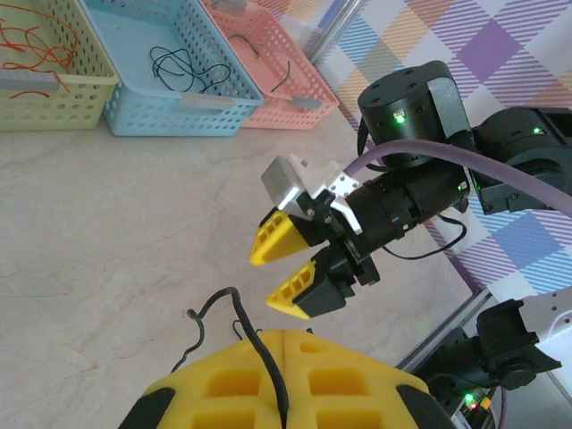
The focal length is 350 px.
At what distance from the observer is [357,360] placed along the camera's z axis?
0.07 m

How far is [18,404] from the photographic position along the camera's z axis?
0.800 ft

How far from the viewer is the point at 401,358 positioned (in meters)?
0.48

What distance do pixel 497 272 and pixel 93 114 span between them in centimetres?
79.2

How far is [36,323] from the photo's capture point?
27.6 cm

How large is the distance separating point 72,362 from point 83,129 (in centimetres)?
26.2

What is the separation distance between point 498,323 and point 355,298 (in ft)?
0.60

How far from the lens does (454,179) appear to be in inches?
11.00

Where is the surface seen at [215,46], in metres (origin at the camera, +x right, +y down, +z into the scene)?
(-0.105, -0.274, 0.564)

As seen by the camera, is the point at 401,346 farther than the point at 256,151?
No

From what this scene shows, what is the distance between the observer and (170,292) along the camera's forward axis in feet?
1.16

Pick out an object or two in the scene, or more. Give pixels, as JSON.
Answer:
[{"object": "black cable", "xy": [234, 299]}]

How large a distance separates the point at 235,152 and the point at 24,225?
30.0 centimetres

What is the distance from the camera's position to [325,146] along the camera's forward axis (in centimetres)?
72.1

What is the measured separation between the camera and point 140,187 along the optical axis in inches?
16.07

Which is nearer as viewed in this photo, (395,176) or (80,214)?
(395,176)

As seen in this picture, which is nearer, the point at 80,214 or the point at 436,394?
the point at 80,214

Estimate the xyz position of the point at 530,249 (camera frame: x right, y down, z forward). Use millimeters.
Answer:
(499, 68, 695)
